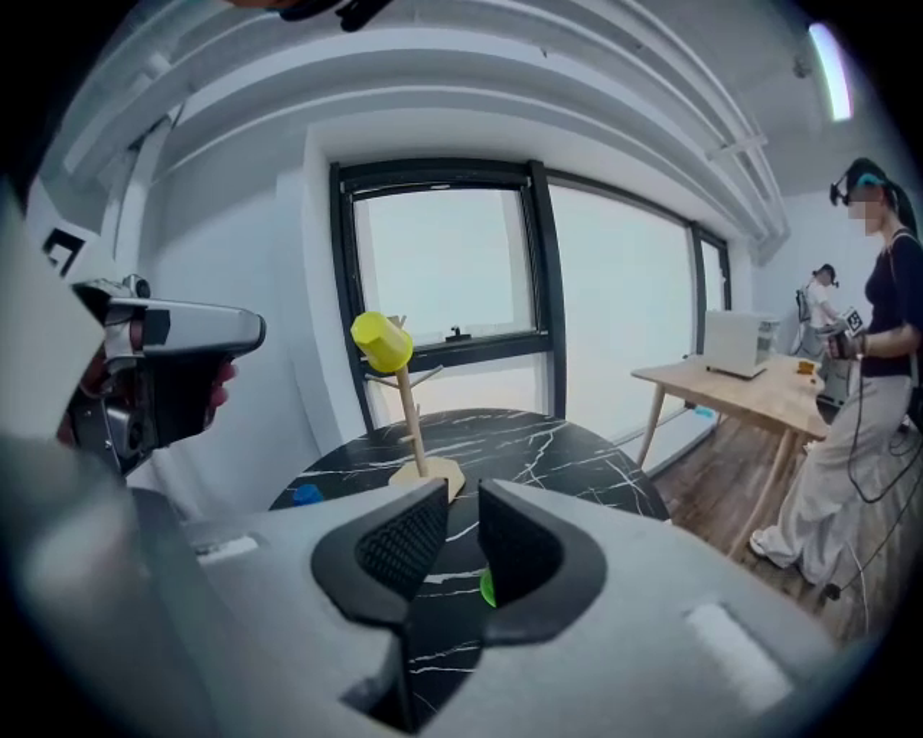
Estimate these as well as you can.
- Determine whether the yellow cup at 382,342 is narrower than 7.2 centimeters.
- yes
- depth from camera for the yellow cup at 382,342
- 10.3 inches
